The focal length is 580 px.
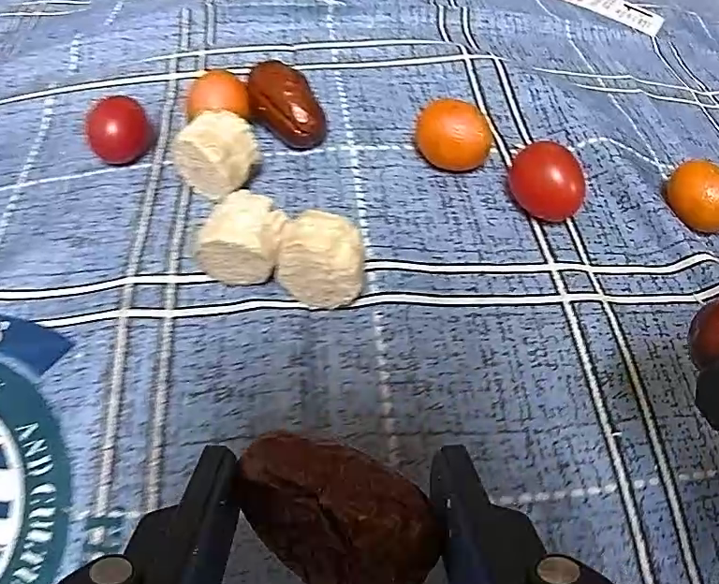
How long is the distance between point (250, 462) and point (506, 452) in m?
0.09

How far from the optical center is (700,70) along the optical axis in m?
0.33

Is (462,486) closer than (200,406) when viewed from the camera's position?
Yes

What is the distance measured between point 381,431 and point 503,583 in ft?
0.29

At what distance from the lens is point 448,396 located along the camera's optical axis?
0.17 m

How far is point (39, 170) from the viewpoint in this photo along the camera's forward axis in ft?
0.78

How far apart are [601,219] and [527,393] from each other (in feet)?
0.31

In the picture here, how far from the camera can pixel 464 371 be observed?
0.18m

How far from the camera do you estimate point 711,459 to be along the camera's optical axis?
15.7 centimetres

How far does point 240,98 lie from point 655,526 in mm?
224

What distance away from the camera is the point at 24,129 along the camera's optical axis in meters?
0.26

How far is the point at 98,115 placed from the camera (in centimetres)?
22.5

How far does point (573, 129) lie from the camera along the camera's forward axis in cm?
25.2

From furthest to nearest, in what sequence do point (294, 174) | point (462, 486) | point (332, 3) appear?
point (332, 3)
point (294, 174)
point (462, 486)

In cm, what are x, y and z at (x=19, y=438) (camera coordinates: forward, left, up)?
(15.6, 10.7, -4.6)

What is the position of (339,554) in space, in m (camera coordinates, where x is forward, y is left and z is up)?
(0.098, 0.003, -0.048)

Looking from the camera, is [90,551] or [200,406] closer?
[90,551]

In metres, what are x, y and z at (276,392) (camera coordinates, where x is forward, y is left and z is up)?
(0.169, 0.025, -0.030)

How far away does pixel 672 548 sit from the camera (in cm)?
14.0

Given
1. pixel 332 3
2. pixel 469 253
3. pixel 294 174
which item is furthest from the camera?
pixel 332 3

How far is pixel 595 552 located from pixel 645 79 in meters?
0.29

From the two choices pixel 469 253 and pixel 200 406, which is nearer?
pixel 200 406

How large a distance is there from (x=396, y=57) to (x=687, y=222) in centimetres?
17.3
